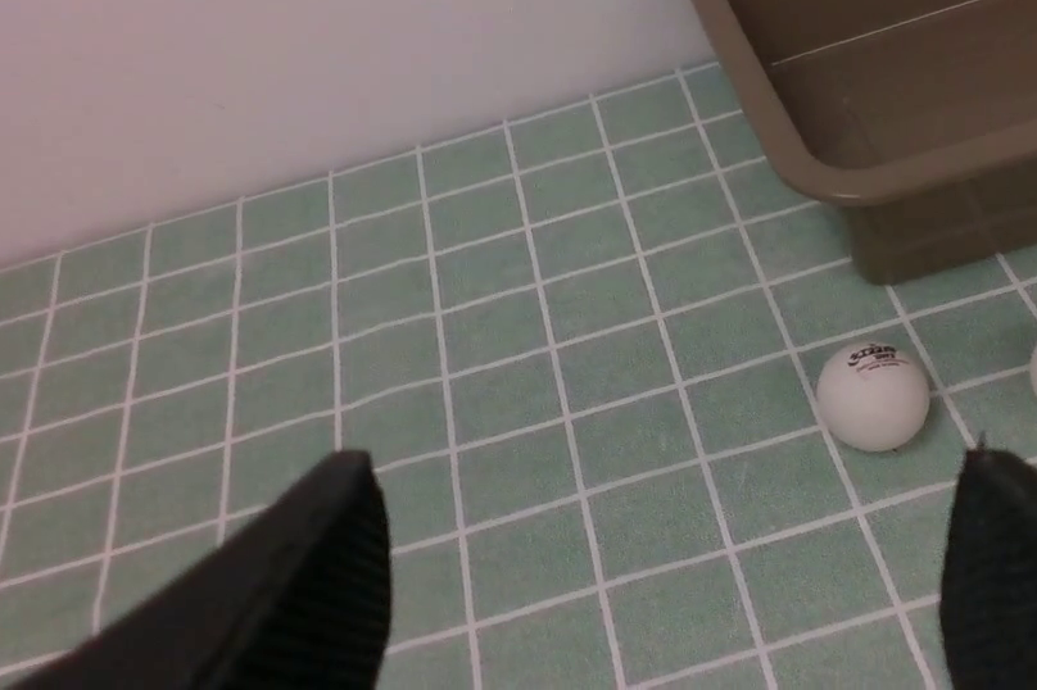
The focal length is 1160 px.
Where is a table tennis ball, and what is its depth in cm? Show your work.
Pixel: (873, 384)
Endpoints: (816, 396), (928, 396)
Span in pixels = 928 - 816 = 112 px
Real span ≈ 3.9 cm
Distance = focal length · real span / span in pixels = 1160 · 3.9 / 112 = 40.4 cm
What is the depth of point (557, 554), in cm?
42.8
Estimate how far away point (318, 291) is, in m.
0.552
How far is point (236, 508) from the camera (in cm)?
47.1
